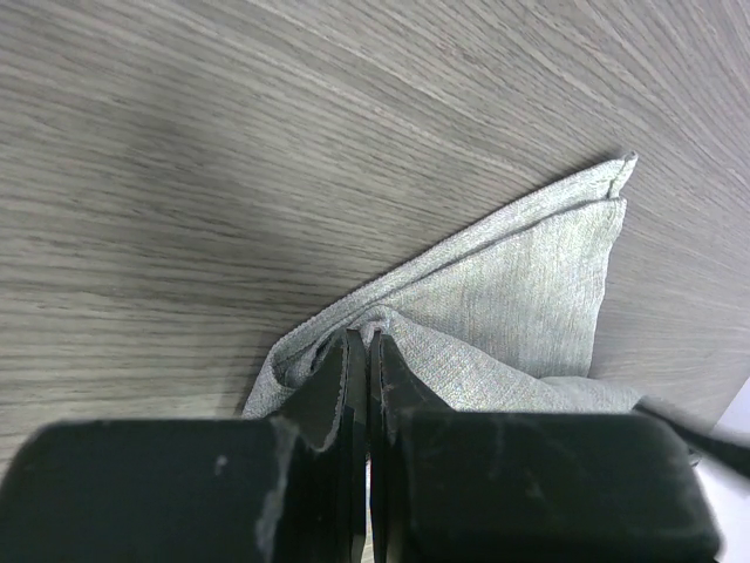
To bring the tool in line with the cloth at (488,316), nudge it right.
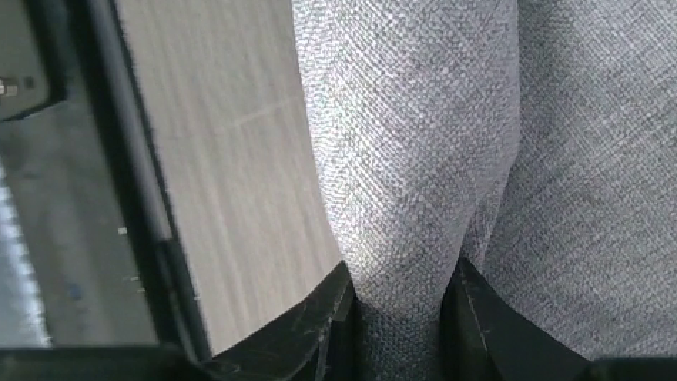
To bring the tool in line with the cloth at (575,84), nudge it right.
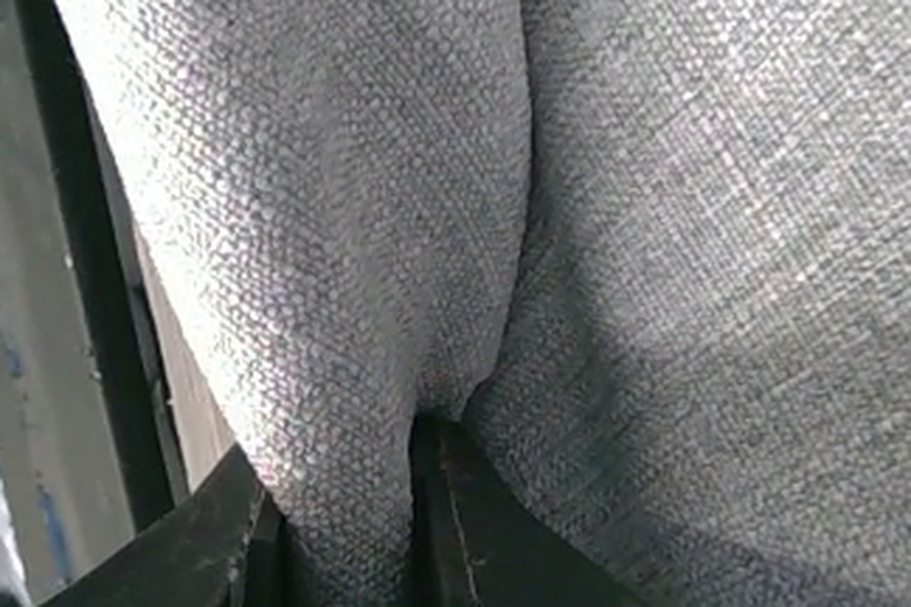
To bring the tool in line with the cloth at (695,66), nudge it right.
